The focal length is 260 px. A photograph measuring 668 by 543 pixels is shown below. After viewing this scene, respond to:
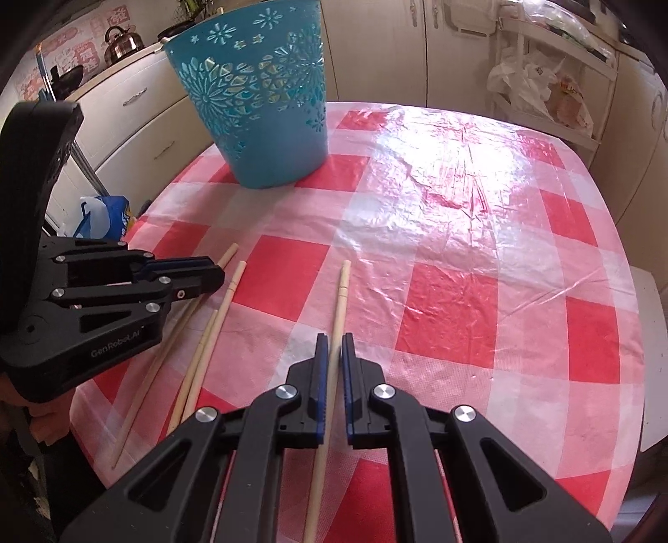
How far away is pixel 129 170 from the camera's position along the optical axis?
784mm

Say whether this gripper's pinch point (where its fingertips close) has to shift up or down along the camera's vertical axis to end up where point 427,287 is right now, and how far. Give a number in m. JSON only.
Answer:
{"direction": "up", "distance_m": 0.032}

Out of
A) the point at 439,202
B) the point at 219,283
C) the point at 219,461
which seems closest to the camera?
the point at 219,461

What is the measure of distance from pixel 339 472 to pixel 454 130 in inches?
12.66

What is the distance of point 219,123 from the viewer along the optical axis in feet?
0.509

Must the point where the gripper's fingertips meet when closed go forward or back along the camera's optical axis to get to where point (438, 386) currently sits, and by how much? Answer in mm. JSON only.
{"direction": "back", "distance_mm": 19}

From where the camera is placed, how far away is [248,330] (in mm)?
143

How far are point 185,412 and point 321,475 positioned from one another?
0.084 metres

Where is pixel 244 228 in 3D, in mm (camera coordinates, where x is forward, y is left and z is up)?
(191, 72, 40)

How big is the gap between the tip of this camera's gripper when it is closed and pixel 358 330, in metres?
0.015

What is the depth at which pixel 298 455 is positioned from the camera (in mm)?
101

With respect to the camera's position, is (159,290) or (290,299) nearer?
(159,290)

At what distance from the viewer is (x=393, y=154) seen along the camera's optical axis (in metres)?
0.218

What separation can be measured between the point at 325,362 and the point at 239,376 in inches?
2.32

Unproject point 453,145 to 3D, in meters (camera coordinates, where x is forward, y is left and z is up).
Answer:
(0.217, -0.120, 0.138)

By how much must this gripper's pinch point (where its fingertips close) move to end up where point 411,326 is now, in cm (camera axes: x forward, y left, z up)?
(0.1, -3.9, 1.1)

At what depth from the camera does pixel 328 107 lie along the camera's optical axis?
1.000 ft

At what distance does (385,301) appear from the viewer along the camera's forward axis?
141 millimetres

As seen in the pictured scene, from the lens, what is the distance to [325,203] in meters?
0.192

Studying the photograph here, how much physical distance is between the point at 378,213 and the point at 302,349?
0.108m

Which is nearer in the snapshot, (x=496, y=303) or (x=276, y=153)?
(x=496, y=303)

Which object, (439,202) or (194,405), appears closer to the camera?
(194,405)

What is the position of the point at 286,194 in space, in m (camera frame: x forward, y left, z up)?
(0.206, 0.042, 0.072)

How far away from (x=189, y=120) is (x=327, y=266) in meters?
1.391

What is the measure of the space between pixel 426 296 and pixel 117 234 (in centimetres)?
70.2

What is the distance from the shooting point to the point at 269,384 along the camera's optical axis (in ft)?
0.404

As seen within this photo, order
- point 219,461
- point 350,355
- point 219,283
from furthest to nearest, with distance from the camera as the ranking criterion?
point 219,283 > point 350,355 > point 219,461
